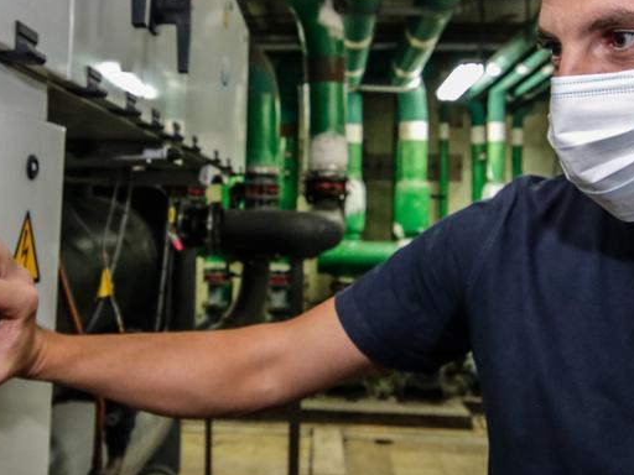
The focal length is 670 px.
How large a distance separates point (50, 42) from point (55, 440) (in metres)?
0.81

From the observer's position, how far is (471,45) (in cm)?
471

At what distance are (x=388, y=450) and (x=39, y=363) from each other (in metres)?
3.04

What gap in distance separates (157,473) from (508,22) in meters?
3.84

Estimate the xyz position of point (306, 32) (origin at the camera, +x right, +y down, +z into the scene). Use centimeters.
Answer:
(-5, -94, 301)

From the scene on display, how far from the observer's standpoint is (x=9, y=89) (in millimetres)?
674

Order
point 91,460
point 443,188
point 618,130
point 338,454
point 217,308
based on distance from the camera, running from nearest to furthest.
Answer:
point 618,130
point 91,460
point 338,454
point 217,308
point 443,188

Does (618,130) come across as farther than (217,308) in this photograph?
No

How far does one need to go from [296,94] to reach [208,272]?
152 cm

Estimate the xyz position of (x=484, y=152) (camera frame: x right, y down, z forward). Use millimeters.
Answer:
(1327, -689, 5395)

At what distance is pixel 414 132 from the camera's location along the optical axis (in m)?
4.80

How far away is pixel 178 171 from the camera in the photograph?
65.6 inches

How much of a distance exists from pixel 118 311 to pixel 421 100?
374 centimetres

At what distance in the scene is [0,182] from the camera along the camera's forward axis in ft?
2.06

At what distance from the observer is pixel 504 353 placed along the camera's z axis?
0.81 metres

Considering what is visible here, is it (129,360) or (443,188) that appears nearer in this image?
(129,360)

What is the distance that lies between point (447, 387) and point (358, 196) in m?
1.32

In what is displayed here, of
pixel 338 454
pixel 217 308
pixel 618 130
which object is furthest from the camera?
pixel 217 308

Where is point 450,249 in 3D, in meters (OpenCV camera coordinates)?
(0.17, 0.01, 0.90)

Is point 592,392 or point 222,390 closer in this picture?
point 592,392

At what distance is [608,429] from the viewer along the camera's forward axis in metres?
0.73

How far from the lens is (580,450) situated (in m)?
0.74

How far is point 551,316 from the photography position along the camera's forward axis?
79cm
